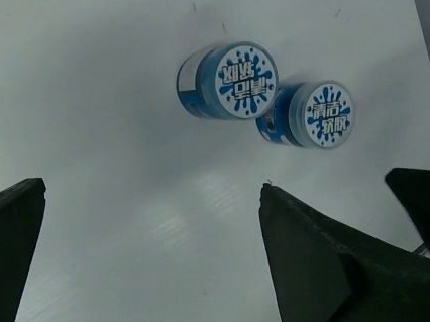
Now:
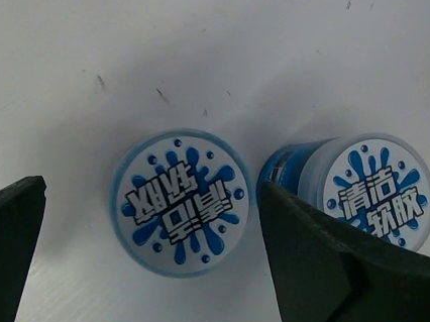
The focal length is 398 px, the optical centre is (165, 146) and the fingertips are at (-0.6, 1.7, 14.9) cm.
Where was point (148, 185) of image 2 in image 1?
[233, 66]
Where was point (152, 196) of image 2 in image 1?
[233, 72]
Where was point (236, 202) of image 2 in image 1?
[268, 90]
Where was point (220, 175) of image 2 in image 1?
[265, 74]
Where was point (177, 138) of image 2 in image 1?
[252, 48]
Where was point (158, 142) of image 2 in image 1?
[243, 46]
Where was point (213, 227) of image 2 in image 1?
[255, 99]
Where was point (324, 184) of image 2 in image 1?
[308, 98]
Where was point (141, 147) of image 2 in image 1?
[234, 46]
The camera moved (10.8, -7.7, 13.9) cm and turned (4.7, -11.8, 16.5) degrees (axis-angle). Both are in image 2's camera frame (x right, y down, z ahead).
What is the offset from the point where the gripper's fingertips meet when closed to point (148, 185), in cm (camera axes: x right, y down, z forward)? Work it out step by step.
Match in image 1: (233, 66)
Lens distortion: small
Corrected for the turn = (233, 66) rotated by (-4.7, 11.8, -16.5) degrees = (296, 67)
Disparity in x = 296 - 148 = 148 px
Pixels from centre = 296 - 165 = 131 px
Depth = (focal length * move right - pixels from centre * move ahead) / disparity = (398 * 10.8 - 131 * 13.9) / 148 = (4298.4 - 1820.9) / 148 = 2477.5 / 148 = 16.7 cm
Right of the camera = (x - centre x) * depth / focal length = (148 - 165) * 16.7 / 398 = -0.7 cm
Down from the camera = (y - centre y) * depth / focal length = (185 - 146) * 16.7 / 398 = 1.6 cm
From the fingertips = (right, down, depth) - fingertips = (-0.7, 1.6, 16.7) - (-0.6, 1.7, 14.9) = (-0.1, -0.1, 1.8) cm
Is that point where the fingertips would close? maybe
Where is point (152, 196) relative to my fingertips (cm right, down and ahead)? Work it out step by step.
Match in image 1: (233, 72)
Lens distortion: small
Corrected for the turn = (233, 72) rotated by (-4.7, 11.8, -16.5) degrees = (298, 73)
Disparity in x = 298 - 152 = 146 px
Pixels from centre = 298 - 165 = 133 px
Depth = (focal length * move right - pixels from centre * move ahead) / disparity = (398 * 10.8 - 133 * 13.9) / 146 = (4298.4 - 1848.7) / 146 = 2449.7 / 146 = 16.8 cm
Right of the camera = (x - centre x) * depth / focal length = (152 - 165) * 16.8 / 398 = -0.5 cm
Down from the camera = (y - centre y) * depth / focal length = (196 - 146) * 16.8 / 398 = 2.1 cm
From the fingertips = (right, down, depth) - fingertips = (-0.5, 2.1, 16.8) - (-0.6, 1.7, 14.9) = (0.1, 0.4, 1.9) cm
Is that point where the fingertips would close? maybe
